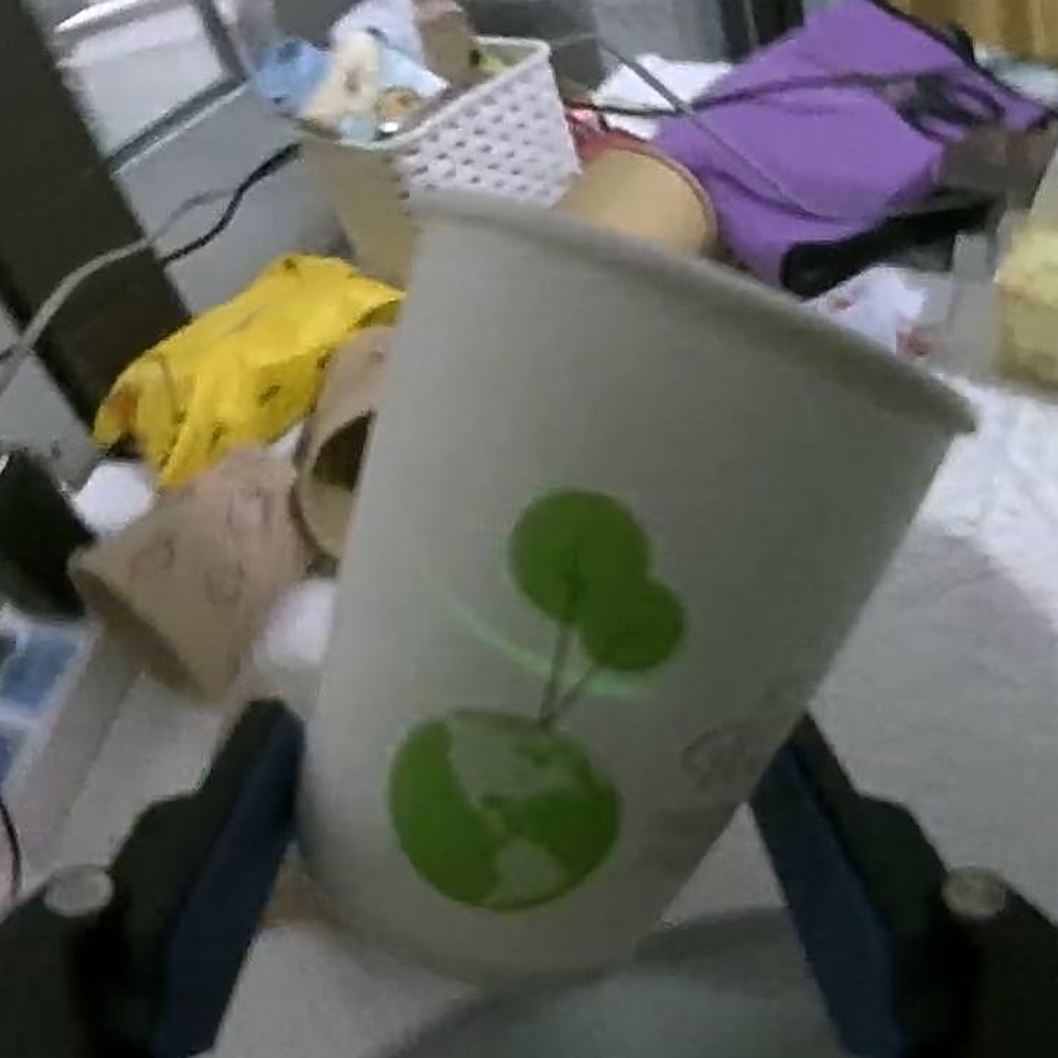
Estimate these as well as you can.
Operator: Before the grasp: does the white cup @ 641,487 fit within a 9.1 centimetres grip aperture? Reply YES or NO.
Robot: YES
